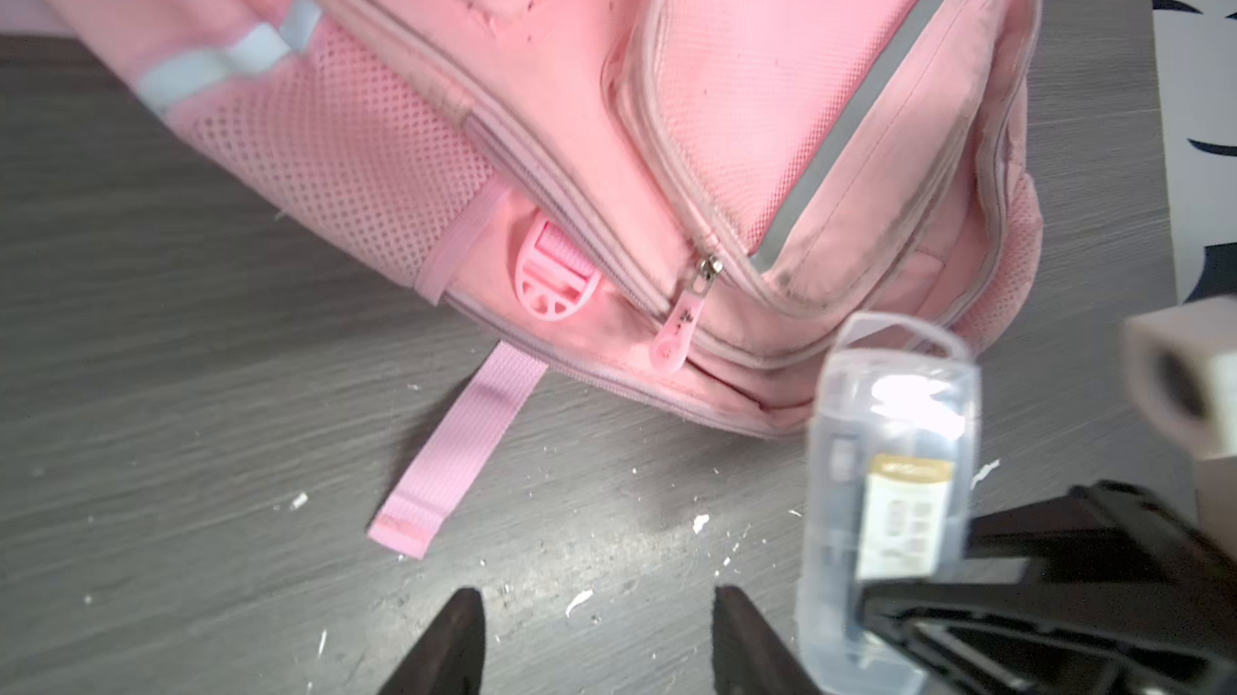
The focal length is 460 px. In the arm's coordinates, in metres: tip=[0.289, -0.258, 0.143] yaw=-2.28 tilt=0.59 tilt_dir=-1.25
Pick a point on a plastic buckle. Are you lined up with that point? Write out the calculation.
Plastic buckle: pixel (556, 277)
Where the gripper would land: (494, 483)
Offset right in the image ≈ 0.020 m
Offset up in the image ≈ 0.084 m
Image right, in the arm's axes = (cos(yaw), sin(yaw)) = (cos(-2.28), sin(-2.28)) = (-0.651, -0.759)
Image up, in the arm's axes = (-sin(yaw), cos(yaw)) = (0.759, -0.651)
Move = offset right · image right + offset up · image up = 0.020 · (-0.651, -0.759) + 0.084 · (0.759, -0.651) = (0.051, -0.070) m
Goal = tip + move = (0.289, -0.258) + (0.051, -0.070) = (0.340, -0.328) m
Length of the move = √(0.051² + (-0.070)²) = 0.087 m
Lined up (within 0.02 m)? 0.087 ≥ 0.02, so no
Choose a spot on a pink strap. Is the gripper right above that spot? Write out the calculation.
Pink strap: pixel (437, 480)
Where the gripper would land: (494, 483)
Offset right in the image ≈ -0.026 m
Offset up in the image ≈ 0.006 m
Image right, in the arm's axes = (cos(yaw), sin(yaw)) = (cos(-2.28), sin(-2.28)) = (-0.651, -0.759)
Image up, in the arm's axes = (-sin(yaw), cos(yaw)) = (0.759, -0.651)
Move = offset right · image right + offset up · image up = -0.026 · (-0.651, -0.759) + 0.006 · (0.759, -0.651) = (0.021, 0.016) m
Goal = tip + move = (0.289, -0.258) + (0.021, 0.016) = (0.310, -0.242) m
Length of the move = √(0.021² + 0.016²) = 0.026 m
Lined up (within 0.02 m)? 0.026 ≥ 0.02, so no
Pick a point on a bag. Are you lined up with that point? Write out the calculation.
Bag: pixel (662, 159)
Where the gripper would land: (494, 483)
Offset right in the image ≈ 0.040 m
Offset up in the image ≈ 0.111 m
Image right, in the arm's axes = (cos(yaw), sin(yaw)) = (cos(-2.28), sin(-2.28)) = (-0.651, -0.759)
Image up, in the arm's axes = (-sin(yaw), cos(yaw)) = (0.759, -0.651)
Move = offset right · image right + offset up · image up = 0.040 · (-0.651, -0.759) + 0.111 · (0.759, -0.651) = (0.058, -0.103) m
Goal = tip + move = (0.289, -0.258) + (0.058, -0.103) = (0.347, -0.361) m
Length of the move = √(0.058² + (-0.103)²) = 0.118 m
Lined up (within 0.02 m)? 0.118 ≥ 0.02, so no
